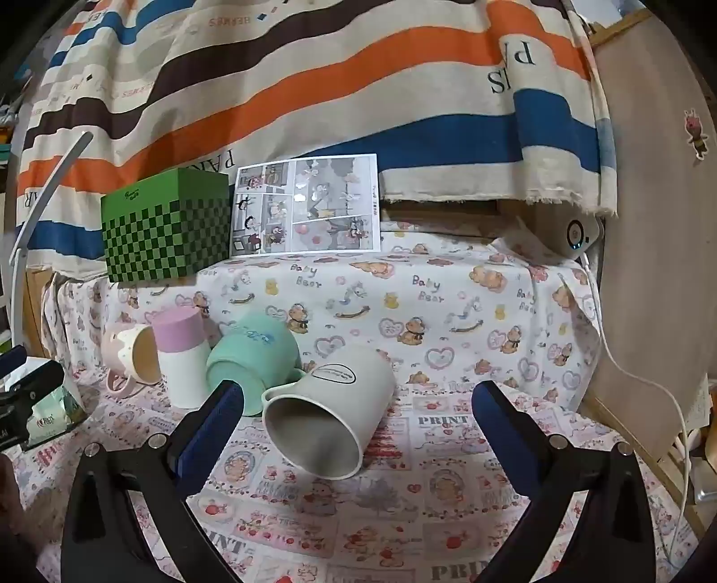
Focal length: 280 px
<question>What's farther from the viewpoint: the spot at (394,77) or the spot at (385,489)?</question>
<answer>The spot at (394,77), I'd say.</answer>
<question>Depth ordering question: the spot at (173,130) in front of the spot at (206,459) relative to the camera?</question>
<answer>no</answer>
<question>distance from camera to the spot at (438,126) in centimetres?</question>
<answer>27.6 centimeters from the camera.</answer>
<question>What is the Euclidean distance between the spot at (481,325) and the spot at (173,130) in centimetres?</question>
<answer>Estimated: 52.1 centimeters.</answer>
<question>Could you work out the distance between the spot at (394,77) and the spot at (206,459) in centimetres?</question>
<answer>Approximately 41.1 centimeters.</answer>
<question>Which is closer to where the photo was taken from, the spot at (360,244) or the spot at (481,325)?</question>
<answer>The spot at (481,325).</answer>
